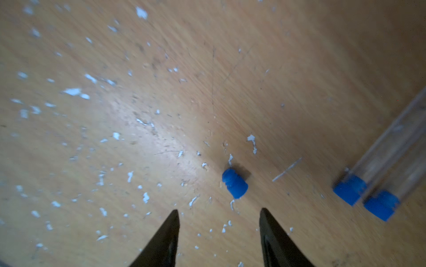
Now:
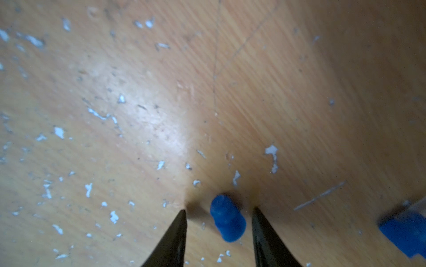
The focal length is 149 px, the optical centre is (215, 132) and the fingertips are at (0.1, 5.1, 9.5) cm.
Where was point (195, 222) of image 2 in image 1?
[204, 197]
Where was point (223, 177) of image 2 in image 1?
[221, 159]
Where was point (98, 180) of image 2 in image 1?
[137, 168]
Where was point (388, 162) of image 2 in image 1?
[326, 140]
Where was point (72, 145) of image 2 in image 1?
[123, 143]
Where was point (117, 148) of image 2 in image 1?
[152, 144]
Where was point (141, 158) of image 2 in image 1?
[168, 149]
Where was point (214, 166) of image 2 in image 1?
[215, 151]
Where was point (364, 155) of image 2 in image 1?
[310, 137]
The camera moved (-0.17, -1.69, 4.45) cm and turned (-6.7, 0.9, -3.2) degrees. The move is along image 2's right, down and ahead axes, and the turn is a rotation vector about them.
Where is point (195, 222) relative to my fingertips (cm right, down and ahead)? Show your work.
In image 1: (204, 197)
Lens distortion: small
Corrected for the turn = (204, 197) rotated by (6.7, -0.9, 3.2) degrees = (199, 177)
Parallax in y = 177 - 222 = -45 px
Pixels from centre = 177 - 132 = 45 px
Depth = (focal length * move down - pixels from centre * move ahead) / parallax = (149 * (-1.69) - 45 * 4.45) / (-45) = (-251.81 - 200.25) / (-45) = -452.06 / (-45) = 10.0 cm
Right of the camera ~ -1.4 cm
Down from the camera ~ 5.7 cm
Offset = (right, down, depth) - fingertips = (-1.4, 5.7, 10.0) - (0.1, 5.1, 9.5) = (-1.5, 0.6, 0.5) cm
Is that point where the fingertips would close? yes
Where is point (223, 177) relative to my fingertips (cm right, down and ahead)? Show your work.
In image 1: (221, 159)
Lens distortion: small
Corrected for the turn = (221, 159) rotated by (6.7, -0.9, 3.2) degrees = (218, 142)
Parallax in y = 142 - 177 = -35 px
Pixels from centre = 142 - 132 = 10 px
Depth = (focal length * move down - pixels from centre * move ahead) / parallax = (149 * (-1.69) - 10 * 4.45) / (-35) = (-251.81 - 44.5) / (-35) = -296.31 / (-35) = 8.5 cm
Right of the camera ~ 0.4 cm
Down from the camera ~ 2.4 cm
Offset = (right, down, depth) - fingertips = (0.4, 2.4, 8.5) - (0.1, 5.1, 9.5) = (0.3, -2.7, -1.0) cm
Is that point where the fingertips would close? no
